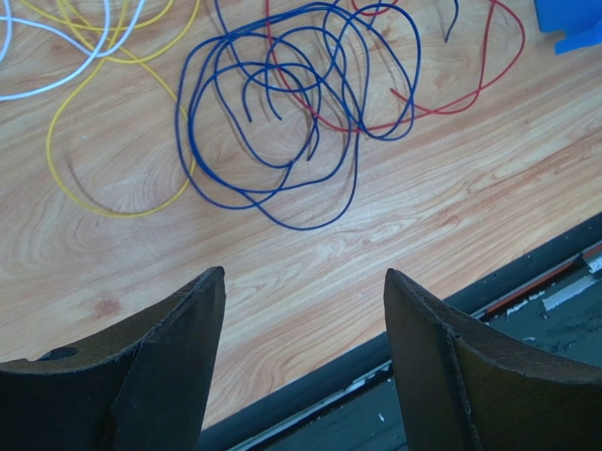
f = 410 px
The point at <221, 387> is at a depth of 30 centimetres.
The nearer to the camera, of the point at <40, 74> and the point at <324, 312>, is the point at <40, 74>.
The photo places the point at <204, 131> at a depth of 27 centimetres.
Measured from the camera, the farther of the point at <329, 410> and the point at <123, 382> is the point at <329, 410>.
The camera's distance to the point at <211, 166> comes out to 27 centimetres.
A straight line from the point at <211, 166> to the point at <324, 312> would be 13 centimetres long.
